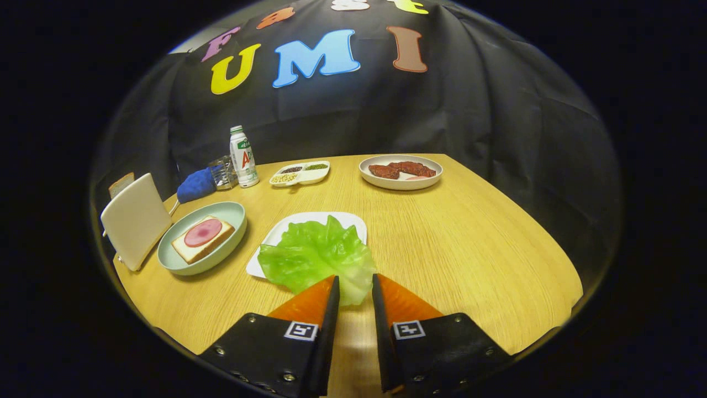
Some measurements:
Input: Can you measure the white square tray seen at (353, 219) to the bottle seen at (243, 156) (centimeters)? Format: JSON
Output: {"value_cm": 39.3}
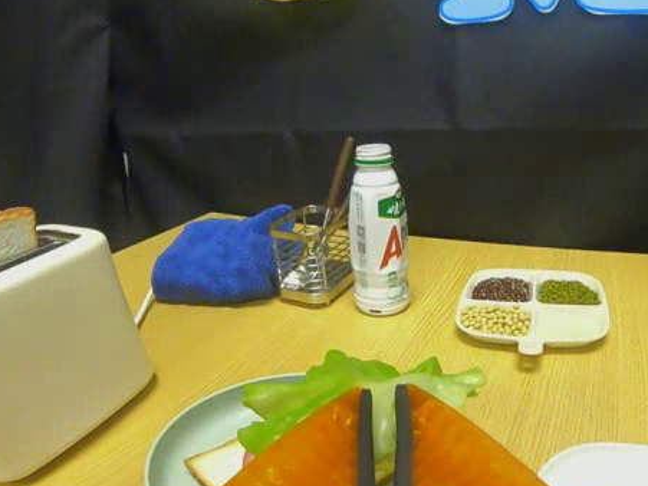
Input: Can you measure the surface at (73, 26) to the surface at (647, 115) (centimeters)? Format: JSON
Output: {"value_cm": 116.4}
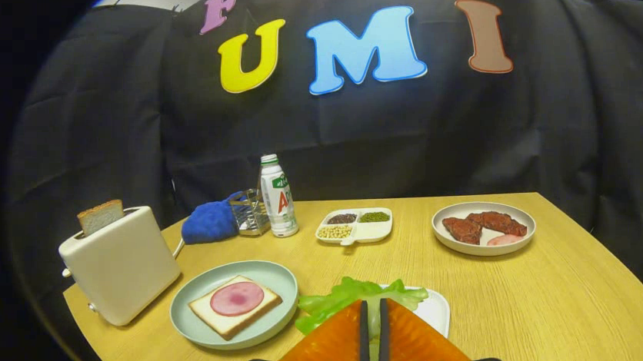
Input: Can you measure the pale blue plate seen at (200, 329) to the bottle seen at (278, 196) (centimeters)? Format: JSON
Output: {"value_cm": 35.9}
